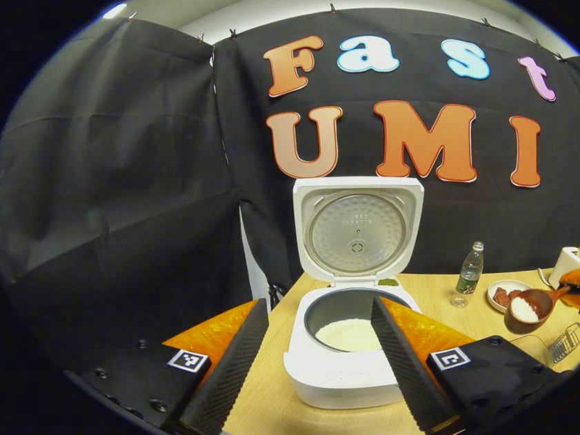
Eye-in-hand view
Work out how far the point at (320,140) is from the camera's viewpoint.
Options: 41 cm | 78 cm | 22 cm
78 cm
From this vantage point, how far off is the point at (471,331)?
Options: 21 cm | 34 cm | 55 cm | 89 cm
34 cm
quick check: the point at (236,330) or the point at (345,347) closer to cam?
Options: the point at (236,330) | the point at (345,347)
the point at (236,330)
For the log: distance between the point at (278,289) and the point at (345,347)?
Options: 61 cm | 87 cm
87 cm
